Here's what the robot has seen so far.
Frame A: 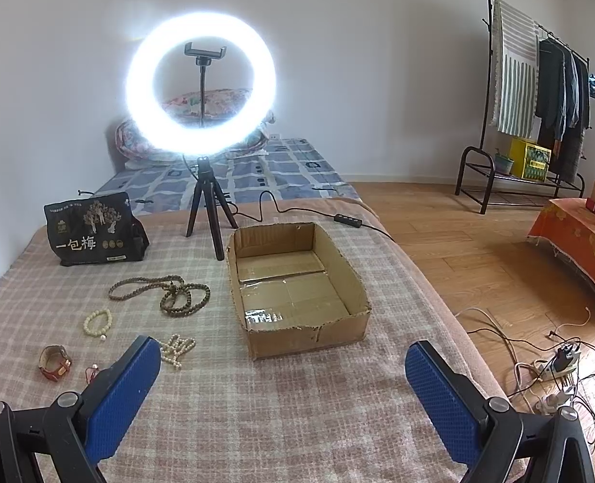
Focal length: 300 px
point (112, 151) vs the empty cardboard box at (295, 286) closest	The empty cardboard box at (295, 286)
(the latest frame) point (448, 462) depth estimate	22.9 cm
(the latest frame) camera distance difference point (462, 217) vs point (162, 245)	97.0 cm
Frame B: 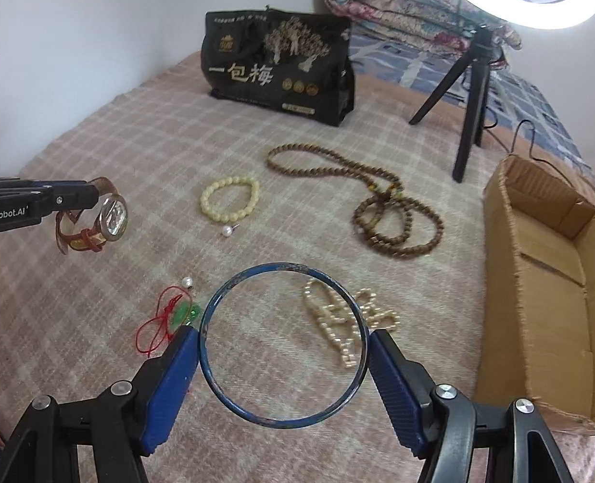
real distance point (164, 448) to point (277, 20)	46.0 cm
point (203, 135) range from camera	35.1 cm
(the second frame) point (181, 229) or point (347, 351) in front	Point (347, 351)
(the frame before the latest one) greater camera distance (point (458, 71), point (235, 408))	Point (458, 71)
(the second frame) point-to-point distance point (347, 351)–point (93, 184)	22.0 cm
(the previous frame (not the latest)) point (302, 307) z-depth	45.0 cm
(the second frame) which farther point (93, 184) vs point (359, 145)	Point (359, 145)
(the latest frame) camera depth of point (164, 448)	14.0 cm
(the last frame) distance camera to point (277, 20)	31.1 cm
